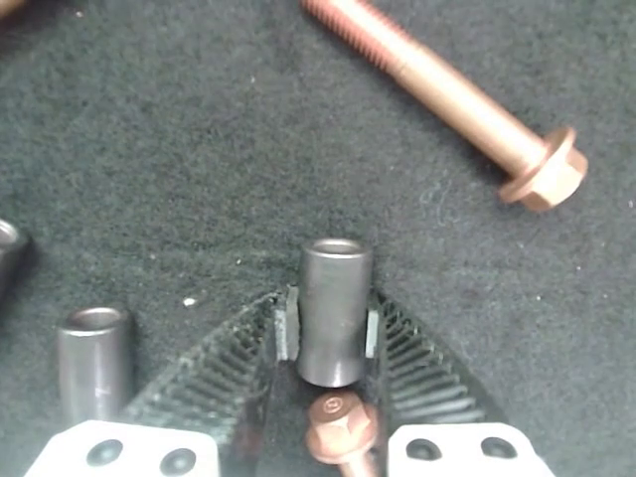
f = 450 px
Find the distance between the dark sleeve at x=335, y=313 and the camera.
10.7 cm.

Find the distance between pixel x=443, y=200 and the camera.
11.3 cm.

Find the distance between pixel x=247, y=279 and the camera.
12.0 cm.

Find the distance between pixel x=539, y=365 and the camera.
12.2 cm.

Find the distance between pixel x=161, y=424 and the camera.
8.2 cm.

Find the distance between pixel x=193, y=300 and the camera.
12.2 cm.

